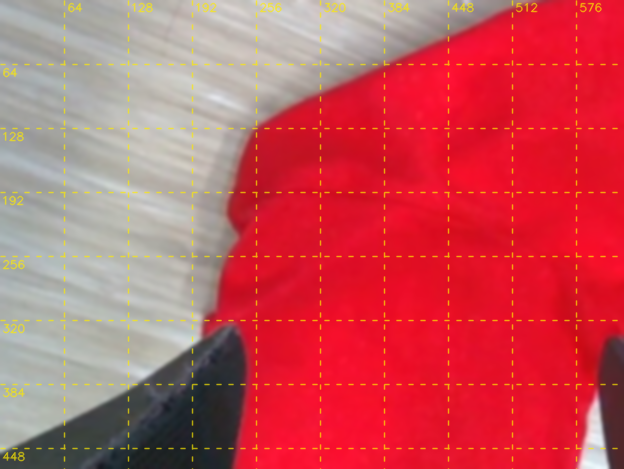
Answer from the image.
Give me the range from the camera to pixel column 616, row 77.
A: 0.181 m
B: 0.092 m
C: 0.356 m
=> C
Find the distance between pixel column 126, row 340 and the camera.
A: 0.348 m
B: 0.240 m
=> A
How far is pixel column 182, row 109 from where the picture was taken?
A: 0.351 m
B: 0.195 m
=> A
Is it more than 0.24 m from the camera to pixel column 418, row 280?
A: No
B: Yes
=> B
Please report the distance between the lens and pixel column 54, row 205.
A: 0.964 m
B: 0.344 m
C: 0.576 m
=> B
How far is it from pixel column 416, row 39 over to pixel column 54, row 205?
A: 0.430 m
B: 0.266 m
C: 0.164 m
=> C
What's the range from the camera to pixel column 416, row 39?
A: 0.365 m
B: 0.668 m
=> A
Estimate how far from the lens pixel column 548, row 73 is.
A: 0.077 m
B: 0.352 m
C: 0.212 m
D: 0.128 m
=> B
